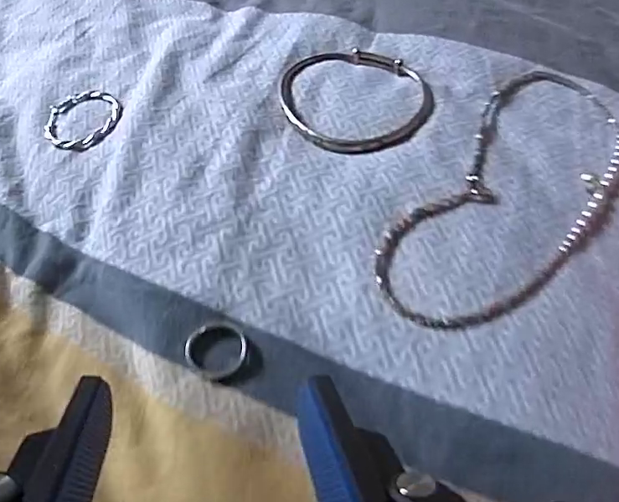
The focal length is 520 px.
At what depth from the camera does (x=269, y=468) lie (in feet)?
0.49

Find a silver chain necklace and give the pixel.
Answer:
[508, 202]

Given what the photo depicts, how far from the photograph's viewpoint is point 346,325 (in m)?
0.17

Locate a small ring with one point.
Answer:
(216,350)

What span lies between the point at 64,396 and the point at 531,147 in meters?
0.22

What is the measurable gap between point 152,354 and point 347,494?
4.29 inches

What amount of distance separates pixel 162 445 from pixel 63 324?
0.06 metres

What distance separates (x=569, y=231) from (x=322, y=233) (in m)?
0.10

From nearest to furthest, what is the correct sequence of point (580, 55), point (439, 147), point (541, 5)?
1. point (439, 147)
2. point (580, 55)
3. point (541, 5)

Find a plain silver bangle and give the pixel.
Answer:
(354, 103)

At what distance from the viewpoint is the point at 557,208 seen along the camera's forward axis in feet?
0.64

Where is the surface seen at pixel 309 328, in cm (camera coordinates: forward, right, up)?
(17.3, 0.0, -2.6)

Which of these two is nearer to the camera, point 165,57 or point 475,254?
point 475,254

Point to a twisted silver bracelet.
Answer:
[85, 122]

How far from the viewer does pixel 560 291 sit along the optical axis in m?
0.17

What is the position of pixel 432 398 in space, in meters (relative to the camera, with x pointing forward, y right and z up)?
(0.158, 0.041, -0.047)

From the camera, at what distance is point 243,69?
9.89 inches

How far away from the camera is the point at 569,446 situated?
0.14 m

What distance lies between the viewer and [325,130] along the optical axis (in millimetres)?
223

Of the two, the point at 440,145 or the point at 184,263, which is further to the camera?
the point at 440,145

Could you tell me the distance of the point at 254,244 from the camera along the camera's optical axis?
19.2 centimetres
